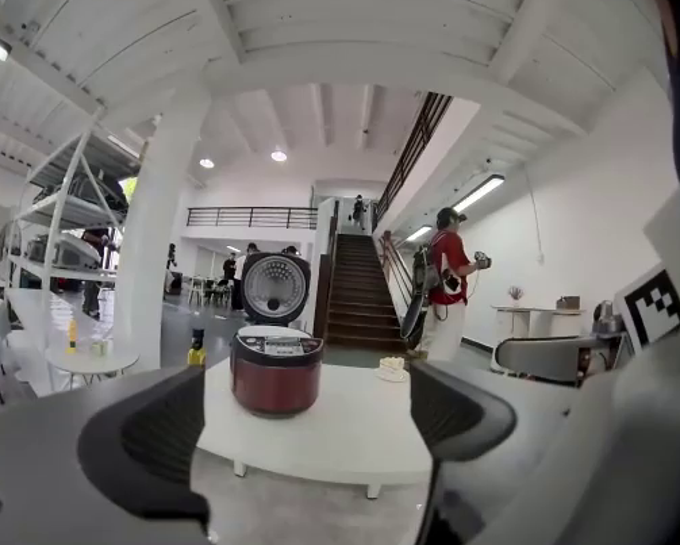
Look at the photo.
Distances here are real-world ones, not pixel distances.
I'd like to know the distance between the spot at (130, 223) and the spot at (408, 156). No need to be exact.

428 cm

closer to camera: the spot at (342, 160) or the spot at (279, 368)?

the spot at (279, 368)

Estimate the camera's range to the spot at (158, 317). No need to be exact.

102 cm

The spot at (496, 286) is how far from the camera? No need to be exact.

282 cm

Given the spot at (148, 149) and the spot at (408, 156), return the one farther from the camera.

the spot at (408, 156)

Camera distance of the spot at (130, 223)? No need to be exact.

85 cm

